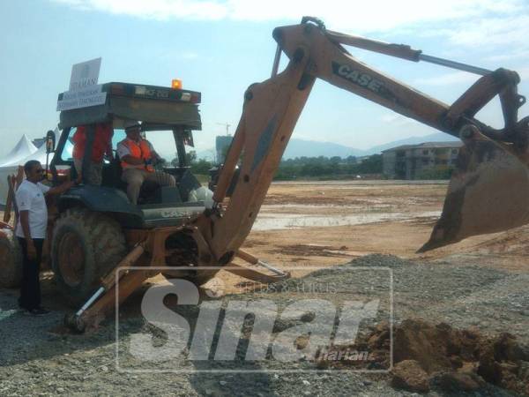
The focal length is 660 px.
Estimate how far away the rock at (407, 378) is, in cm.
485.2
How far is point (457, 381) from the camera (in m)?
4.762
